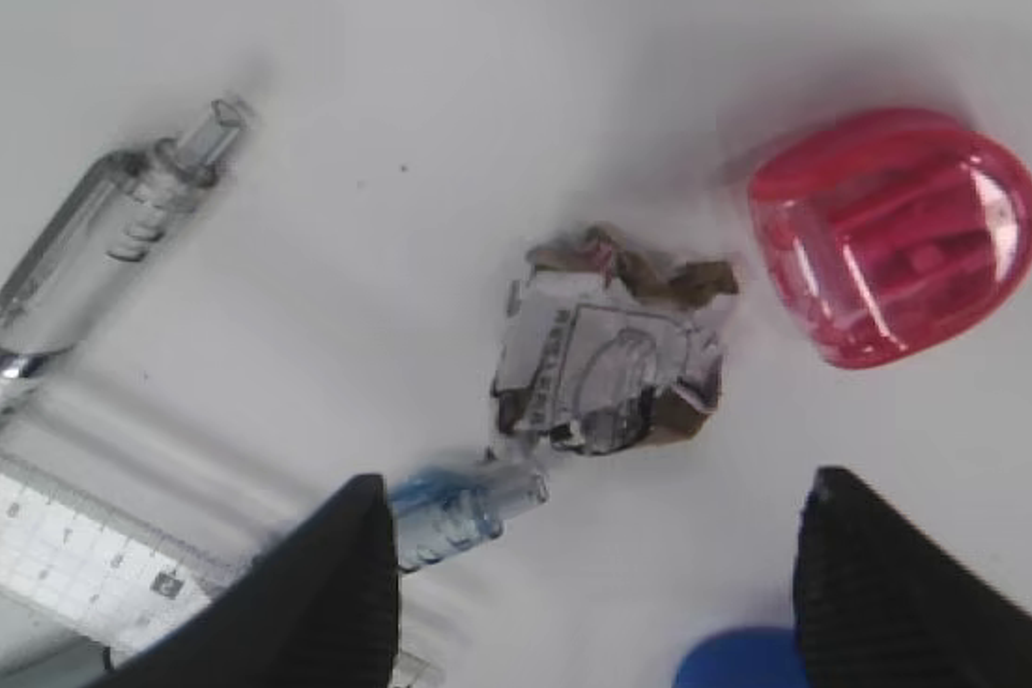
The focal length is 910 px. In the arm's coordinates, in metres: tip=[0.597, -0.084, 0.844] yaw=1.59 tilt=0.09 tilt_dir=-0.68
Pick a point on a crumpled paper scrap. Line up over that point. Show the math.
Crumpled paper scrap: at (601, 363)
Spot straight below the gripper: (595, 404)
Offset right in the image: about 0.001 m
Offset up in the image: about 0.005 m
Image right, in the arm's axes = (cos(yaw), sin(yaw)) = (cos(1.59), sin(1.59)) = (-0.019, 1.000)
Image up, in the arm's axes = (-sin(yaw), cos(yaw)) = (-1.000, -0.019)
Move = offset right * image right + offset up * image up = 0.001 * (-0.019, 1.000) + 0.005 * (-1.000, -0.019) = (-0.005, 0.001) m
Goal = tip + move = (0.597, -0.084) + (-0.005, 0.001) = (0.592, -0.083) m
Distance to move = sqrt((-0.005)^2 + 0.001^2) = 0.005 m
Lined up already (within 0.02 m)? 0.005 < 0.02, so yes
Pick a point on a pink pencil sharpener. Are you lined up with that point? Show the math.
Pink pencil sharpener: at (896, 234)
Spot straight below the gripper: (595, 404)
Offset right in the image: about 0.046 m
Offset up in the image: about 0.022 m
Image right, in the arm's axes = (cos(yaw), sin(yaw)) = (cos(1.59), sin(1.59)) = (-0.019, 1.000)
Image up, in the arm's axes = (-sin(yaw), cos(yaw)) = (-1.000, -0.019)
Move = offset right * image right + offset up * image up = 0.046 * (-0.019, 1.000) + 0.022 * (-1.000, -0.019) = (-0.023, 0.046) m
Goal = tip + move = (0.597, -0.084) + (-0.023, 0.046) = (0.574, -0.038) m
Distance to move = sqrt((-0.023)^2 + 0.046^2) = 0.051 m
Lined up (within 0.02 m)? 0.051 >= 0.02, so no
